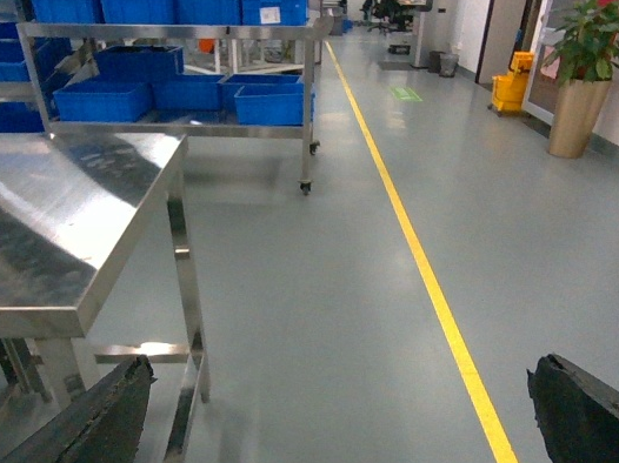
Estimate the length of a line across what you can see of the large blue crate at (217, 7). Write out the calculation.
True size ≈ 32.3 cm
Edge pixels: (177, 7), (240, 7)
Size in pixels = 240 - 177 = 63 px
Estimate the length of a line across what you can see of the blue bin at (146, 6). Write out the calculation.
True size ≈ 34.1 cm
Edge pixels: (102, 5), (173, 7)
Size in pixels = √((173 - 102)² + (7 - 5)²) = 71 px
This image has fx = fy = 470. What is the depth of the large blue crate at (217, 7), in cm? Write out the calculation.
Distance = focal length · true size / size in pixels = 470 · 32.3 / 63 = 241.0 cm
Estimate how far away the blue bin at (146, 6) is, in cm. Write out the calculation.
Distance = focal length · true size / size in pixels = 470 · 34.1 / 71 = 225.7 cm
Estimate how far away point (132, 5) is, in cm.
232.4
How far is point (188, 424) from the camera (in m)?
1.101
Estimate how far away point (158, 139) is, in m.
0.968
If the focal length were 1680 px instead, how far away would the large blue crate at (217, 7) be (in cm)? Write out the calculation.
Distance = focal length · true size / size in pixels = 1680 · 32.3 / 63 = 861.3 cm
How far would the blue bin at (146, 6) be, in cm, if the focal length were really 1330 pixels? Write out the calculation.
Distance = focal length · true size / size in pixels = 1330 · 34.1 / 71 = 638.8 cm
